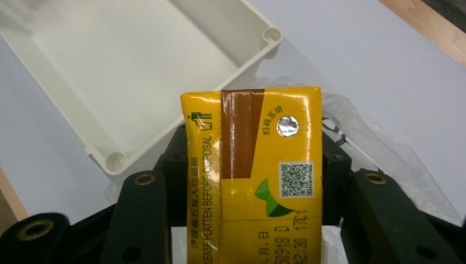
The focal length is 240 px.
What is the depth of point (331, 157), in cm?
7.6
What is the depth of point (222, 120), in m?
0.075
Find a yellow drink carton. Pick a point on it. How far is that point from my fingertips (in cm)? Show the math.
Where the fingertips would meet: at (251, 145), depth ≈ 11.2 cm
Yellow drink carton: at (253, 169), depth ≈ 7.4 cm
Ahead = object depth - fingertip depth = 7.4 - 11.2 = -3.8 cm
Right of the fingertips ≈ -0.2 cm
Down from the fingertips ≈ 0.5 cm
Straight-line distance = √(ahead² + right² + down²) = √((-3.8)² + (-0.2)² + 0.5²) = 3.8 cm
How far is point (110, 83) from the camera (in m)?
0.288
